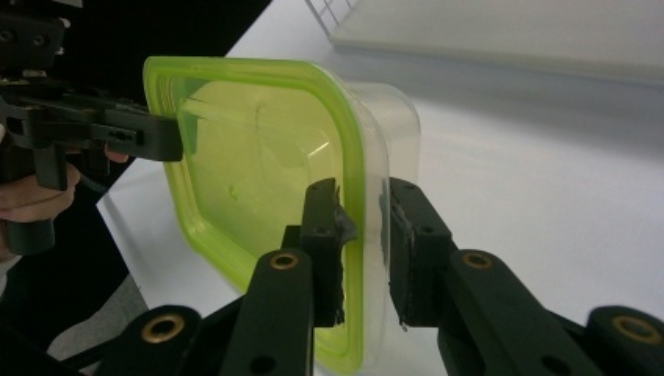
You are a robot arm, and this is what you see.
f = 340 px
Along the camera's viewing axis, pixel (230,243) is 0.222 metres out.
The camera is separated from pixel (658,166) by 0.167 metres.
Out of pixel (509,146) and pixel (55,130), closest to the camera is pixel (55,130).
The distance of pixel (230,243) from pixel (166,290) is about 0.121 metres.
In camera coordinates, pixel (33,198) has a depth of 0.206 metres.
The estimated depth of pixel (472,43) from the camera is 0.249 metres.
